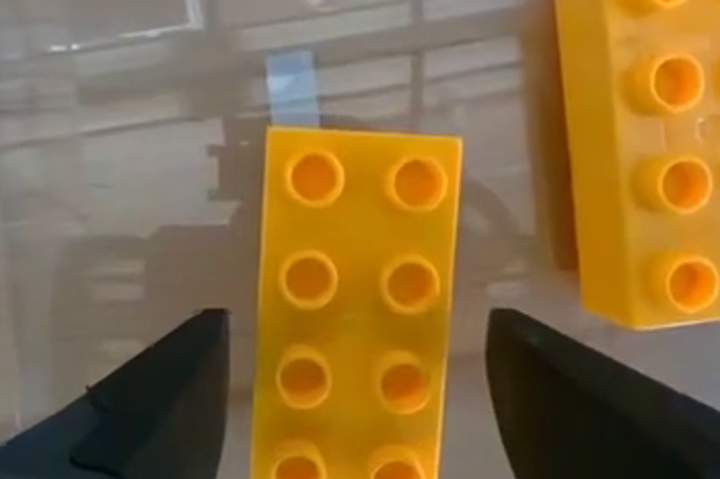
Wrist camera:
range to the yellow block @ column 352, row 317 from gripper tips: 0.5 centimeters
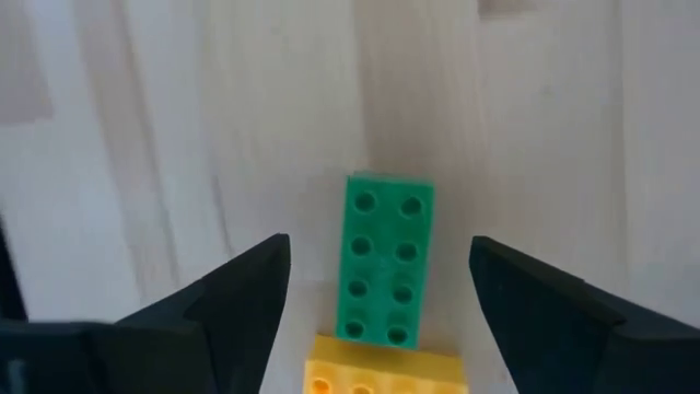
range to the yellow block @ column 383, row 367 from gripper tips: 5.7 centimeters
